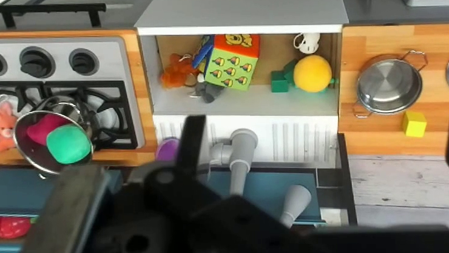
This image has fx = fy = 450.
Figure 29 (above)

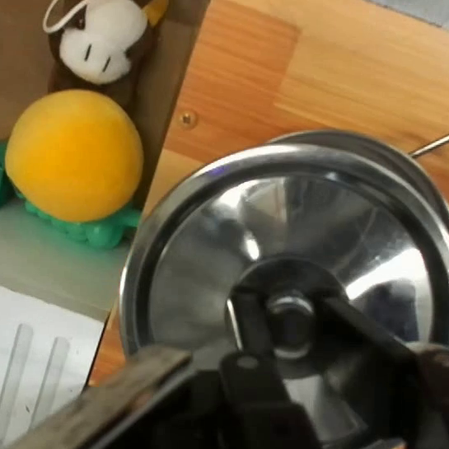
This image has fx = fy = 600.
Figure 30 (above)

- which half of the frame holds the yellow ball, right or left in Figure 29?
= right
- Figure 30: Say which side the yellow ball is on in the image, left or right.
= left
